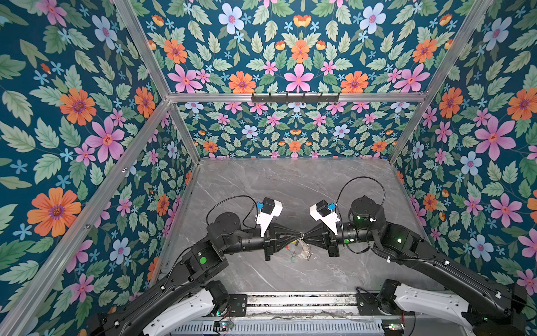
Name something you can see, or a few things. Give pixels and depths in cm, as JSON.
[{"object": "aluminium base rail", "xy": [326, 314], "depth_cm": 74.3}, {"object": "black hook rail", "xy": [286, 98], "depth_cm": 93.9}]
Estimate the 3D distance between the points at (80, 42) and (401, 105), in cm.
121.6
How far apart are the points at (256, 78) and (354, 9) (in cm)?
43.7
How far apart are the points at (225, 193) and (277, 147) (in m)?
0.397
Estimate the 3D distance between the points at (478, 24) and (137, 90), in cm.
127.0
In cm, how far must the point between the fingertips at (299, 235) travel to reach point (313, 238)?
5.7
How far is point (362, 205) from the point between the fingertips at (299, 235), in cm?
18.3
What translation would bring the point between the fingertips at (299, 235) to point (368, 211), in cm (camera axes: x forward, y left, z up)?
-8.1, -15.4, 7.6
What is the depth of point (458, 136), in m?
0.806
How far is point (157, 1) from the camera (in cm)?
69.5
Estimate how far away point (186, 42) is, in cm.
78.7
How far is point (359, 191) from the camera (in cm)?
108.3
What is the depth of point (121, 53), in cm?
70.7
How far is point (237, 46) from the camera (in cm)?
79.9
